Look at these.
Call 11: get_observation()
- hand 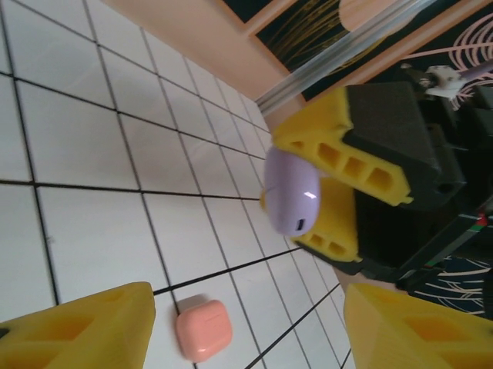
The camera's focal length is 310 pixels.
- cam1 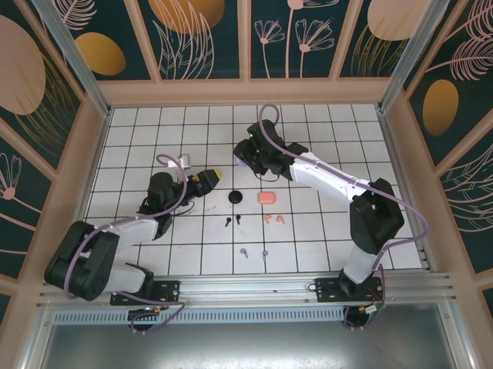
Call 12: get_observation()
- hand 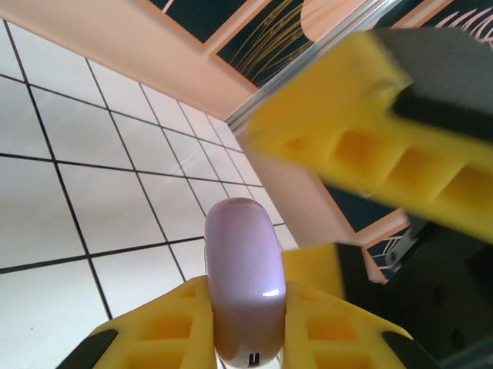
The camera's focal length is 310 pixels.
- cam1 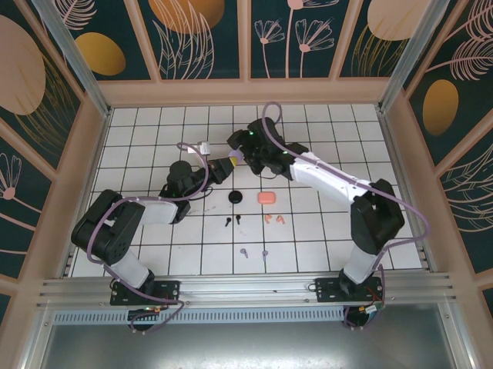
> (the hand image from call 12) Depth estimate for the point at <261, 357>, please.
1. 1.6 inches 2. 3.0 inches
2
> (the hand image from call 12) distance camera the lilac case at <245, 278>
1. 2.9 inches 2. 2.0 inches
1
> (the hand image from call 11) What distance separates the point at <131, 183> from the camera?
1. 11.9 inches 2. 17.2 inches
1
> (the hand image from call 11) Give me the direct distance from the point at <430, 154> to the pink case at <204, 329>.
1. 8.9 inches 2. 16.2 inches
1
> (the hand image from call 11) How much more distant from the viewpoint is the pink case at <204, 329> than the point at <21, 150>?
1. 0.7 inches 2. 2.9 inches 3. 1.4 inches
3
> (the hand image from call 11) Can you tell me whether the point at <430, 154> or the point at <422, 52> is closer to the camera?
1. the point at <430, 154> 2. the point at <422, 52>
1
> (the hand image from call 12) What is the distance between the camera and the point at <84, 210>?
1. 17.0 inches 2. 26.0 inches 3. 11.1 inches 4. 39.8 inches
3
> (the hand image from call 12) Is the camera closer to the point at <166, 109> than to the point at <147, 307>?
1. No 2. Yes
1
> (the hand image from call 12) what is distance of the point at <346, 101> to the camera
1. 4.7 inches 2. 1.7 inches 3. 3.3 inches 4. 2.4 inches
4
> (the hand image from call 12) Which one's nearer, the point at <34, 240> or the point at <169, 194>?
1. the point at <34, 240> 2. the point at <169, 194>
1
